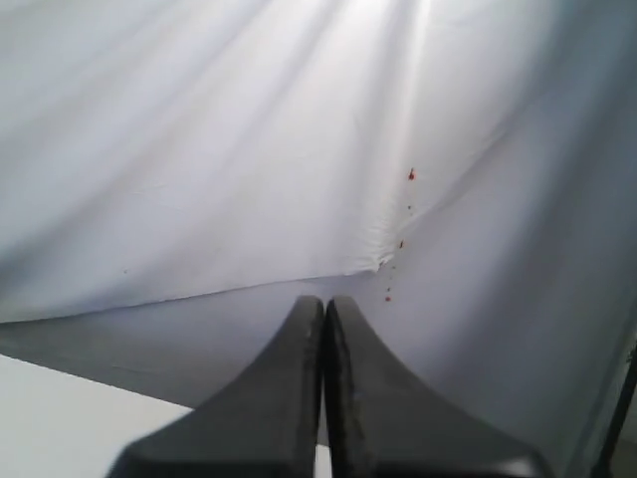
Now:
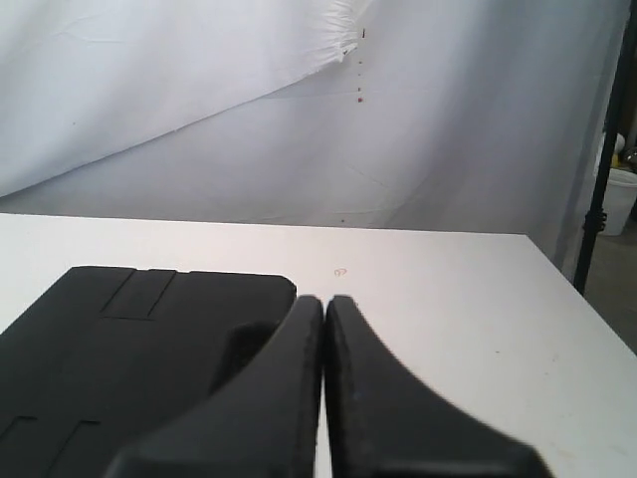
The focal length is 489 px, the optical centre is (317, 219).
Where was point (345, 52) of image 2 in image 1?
[381, 263]
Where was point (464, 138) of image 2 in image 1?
[482, 357]
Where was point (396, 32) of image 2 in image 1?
[431, 250]
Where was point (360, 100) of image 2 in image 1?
[388, 299]
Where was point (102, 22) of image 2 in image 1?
[173, 194]
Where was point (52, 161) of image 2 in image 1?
[95, 299]
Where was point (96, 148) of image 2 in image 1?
[137, 295]
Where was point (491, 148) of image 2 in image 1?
[508, 372]
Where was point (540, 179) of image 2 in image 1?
[554, 412]
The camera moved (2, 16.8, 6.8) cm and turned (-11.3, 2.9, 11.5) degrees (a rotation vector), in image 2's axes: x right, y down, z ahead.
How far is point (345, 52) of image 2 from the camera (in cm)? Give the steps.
Match in image 1: (381, 263)
Lens distortion: small
Without the rotation = (381, 263) rotated by (11.3, -2.9, -11.5) degrees = (354, 156)
Parallax in y = 156 − 52 = 104 px
Pixels from centre = 156 − 219 = -63 px
Depth = (focal length × move down − pixels from centre × move ahead) / parallax = (489 × 16.8 − (-63) × 6.8) / 104 = (8215.2 − (-428.4)) / 104 = 8643.6 / 104 = 83.1 cm
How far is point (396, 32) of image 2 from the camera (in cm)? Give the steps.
Match in image 1: (431, 250)
Lens distortion: small
Without the rotation = (431, 250) rotated by (11.3, -2.9, -11.5) degrees = (401, 133)
Parallax in y = 133 − 32 = 101 px
Pixels from centre = 133 − 219 = -86 px
Depth = (focal length × move down − pixels from centre × move ahead) / parallax = (489 × 16.8 − (-86) × 6.8) / 101 = (8215.2 − (-584.8)) / 101 = 8800 / 101 = 87.1 cm
